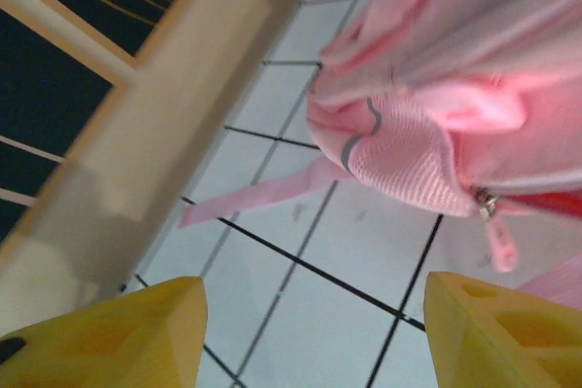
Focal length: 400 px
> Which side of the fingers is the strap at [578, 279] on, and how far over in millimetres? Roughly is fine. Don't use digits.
Right one hundred thirty-five millimetres.
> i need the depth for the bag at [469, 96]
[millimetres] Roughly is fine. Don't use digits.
One hundred fifty-three millimetres.
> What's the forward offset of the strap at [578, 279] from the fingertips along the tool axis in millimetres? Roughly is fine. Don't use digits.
Eighty-one millimetres.
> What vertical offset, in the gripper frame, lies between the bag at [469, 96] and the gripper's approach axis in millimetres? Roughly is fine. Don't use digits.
Up twenty-two millimetres.
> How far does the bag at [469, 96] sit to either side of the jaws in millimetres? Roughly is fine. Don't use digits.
Right sixty-one millimetres.
